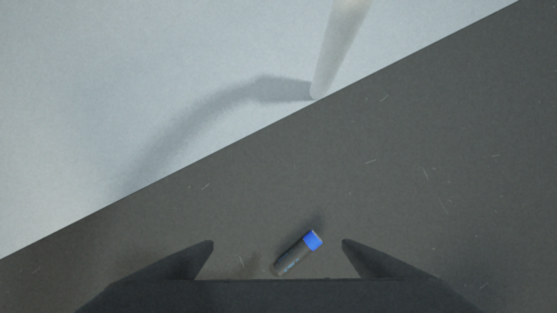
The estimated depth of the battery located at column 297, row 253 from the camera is 11 inches.
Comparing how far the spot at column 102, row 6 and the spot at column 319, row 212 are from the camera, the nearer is the spot at column 319, row 212.
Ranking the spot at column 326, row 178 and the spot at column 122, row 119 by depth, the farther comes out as the spot at column 122, row 119.
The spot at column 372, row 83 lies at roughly 12 inches from the camera.
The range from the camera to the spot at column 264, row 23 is 46 inches.
